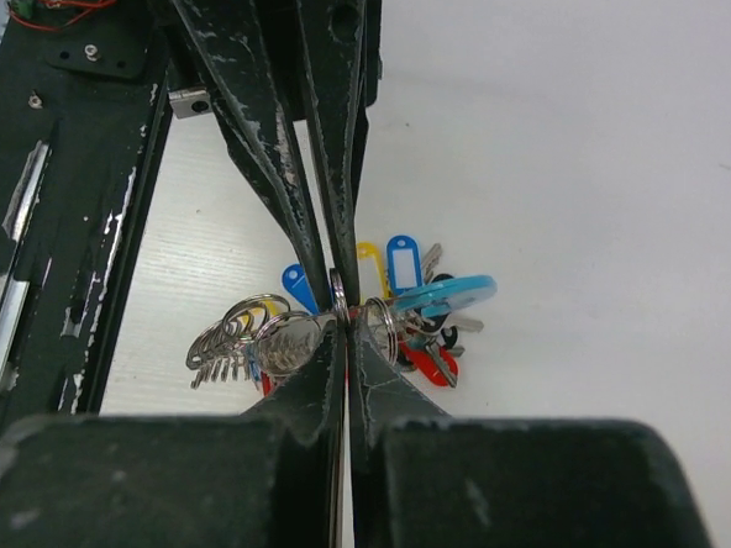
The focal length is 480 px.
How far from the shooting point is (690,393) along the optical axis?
0.347 meters

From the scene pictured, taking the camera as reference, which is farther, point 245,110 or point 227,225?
point 227,225

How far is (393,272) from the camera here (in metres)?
0.337

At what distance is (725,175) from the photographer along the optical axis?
15.74 inches

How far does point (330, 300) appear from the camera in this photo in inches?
5.79

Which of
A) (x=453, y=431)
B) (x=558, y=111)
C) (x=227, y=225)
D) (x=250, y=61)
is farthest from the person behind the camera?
(x=558, y=111)

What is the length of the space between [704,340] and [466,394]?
189mm

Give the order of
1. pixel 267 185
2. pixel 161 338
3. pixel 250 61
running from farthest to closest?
pixel 161 338
pixel 267 185
pixel 250 61

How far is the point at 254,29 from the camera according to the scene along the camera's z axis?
11.7 centimetres

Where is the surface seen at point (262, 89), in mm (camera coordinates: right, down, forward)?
(-26, -47, 122)

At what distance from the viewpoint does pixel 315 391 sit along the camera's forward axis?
8.9cm

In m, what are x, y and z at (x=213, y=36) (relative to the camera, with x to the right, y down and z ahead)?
(-0.037, -0.058, 0.115)

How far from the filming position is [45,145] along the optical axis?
32.4cm

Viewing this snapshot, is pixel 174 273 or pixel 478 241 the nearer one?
pixel 174 273

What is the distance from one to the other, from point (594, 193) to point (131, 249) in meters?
0.344

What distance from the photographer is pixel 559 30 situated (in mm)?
414

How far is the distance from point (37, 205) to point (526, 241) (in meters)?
0.343

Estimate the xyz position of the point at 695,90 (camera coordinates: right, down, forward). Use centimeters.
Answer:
(28.5, -15.8, 41.8)

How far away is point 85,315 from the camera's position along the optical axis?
30.3cm

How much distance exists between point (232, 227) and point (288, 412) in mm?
271

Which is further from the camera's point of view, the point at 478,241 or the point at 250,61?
the point at 478,241

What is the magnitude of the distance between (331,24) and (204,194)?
23.9 cm

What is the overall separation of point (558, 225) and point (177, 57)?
0.296 metres
